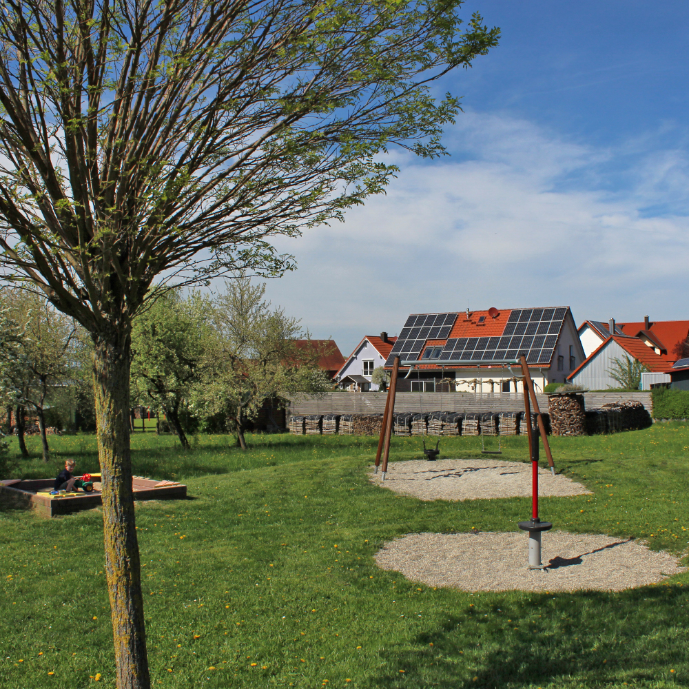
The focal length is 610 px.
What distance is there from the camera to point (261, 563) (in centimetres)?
806

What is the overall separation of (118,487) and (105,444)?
0.25m

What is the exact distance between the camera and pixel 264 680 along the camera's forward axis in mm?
4801

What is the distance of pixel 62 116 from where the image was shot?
11.1ft

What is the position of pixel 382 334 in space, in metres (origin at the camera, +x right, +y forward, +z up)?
(3.86, 62.38, 1.03)

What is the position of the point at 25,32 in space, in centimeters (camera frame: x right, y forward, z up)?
(-174, 331, 170)

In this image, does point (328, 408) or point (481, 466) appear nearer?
point (481, 466)

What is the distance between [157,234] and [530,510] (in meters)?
9.46

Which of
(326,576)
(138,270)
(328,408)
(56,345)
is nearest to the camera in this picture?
(138,270)

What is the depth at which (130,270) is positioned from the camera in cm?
346

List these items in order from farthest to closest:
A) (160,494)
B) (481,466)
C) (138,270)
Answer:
1. (481,466)
2. (160,494)
3. (138,270)

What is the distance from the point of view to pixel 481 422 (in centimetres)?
2731

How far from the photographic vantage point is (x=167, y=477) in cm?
1645

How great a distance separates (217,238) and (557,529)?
7.78 meters

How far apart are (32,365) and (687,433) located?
24309 mm

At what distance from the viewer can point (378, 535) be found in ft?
31.0

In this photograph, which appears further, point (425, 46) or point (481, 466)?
point (481, 466)

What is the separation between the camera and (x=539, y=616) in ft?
19.2

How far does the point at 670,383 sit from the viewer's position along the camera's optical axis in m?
35.4

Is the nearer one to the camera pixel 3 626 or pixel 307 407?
pixel 3 626

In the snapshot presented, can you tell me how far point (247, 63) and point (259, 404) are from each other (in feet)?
68.7

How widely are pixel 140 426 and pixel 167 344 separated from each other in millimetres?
29341

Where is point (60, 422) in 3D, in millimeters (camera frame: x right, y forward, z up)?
(-18256, 39000, -4979)
